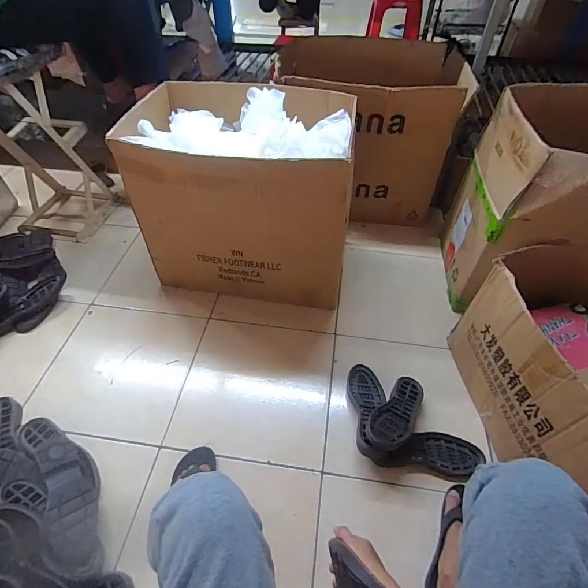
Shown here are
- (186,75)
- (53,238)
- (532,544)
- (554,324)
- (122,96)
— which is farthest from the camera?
(186,75)

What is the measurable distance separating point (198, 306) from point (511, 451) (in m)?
0.94

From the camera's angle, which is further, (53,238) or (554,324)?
(53,238)

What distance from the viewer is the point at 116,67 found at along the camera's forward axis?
1604mm

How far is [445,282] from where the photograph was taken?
1.26m

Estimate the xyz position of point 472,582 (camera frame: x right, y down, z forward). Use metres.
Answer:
(0.205, 0.331, 0.419)

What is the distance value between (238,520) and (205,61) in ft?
5.40

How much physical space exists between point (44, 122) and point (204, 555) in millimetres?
1371

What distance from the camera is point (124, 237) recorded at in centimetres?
145.4

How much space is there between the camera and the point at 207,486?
1.412ft

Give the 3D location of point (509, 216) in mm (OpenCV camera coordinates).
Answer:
(544, -194, 920)

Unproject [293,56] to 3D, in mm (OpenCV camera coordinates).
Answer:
(-1, -1027, 1582)

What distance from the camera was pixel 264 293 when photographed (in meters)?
1.17

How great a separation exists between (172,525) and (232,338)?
72.2 cm

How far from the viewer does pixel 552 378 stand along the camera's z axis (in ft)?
2.35

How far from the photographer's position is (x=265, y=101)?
3.558 ft

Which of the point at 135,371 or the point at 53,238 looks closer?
the point at 135,371

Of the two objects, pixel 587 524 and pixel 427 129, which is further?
pixel 427 129

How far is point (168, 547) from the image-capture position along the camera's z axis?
0.40 metres

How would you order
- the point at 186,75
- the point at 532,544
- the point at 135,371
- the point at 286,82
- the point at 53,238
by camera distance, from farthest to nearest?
1. the point at 186,75
2. the point at 53,238
3. the point at 286,82
4. the point at 135,371
5. the point at 532,544

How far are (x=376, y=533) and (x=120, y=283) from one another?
3.576ft

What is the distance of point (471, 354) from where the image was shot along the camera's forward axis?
97.3 centimetres

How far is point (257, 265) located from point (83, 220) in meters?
0.90
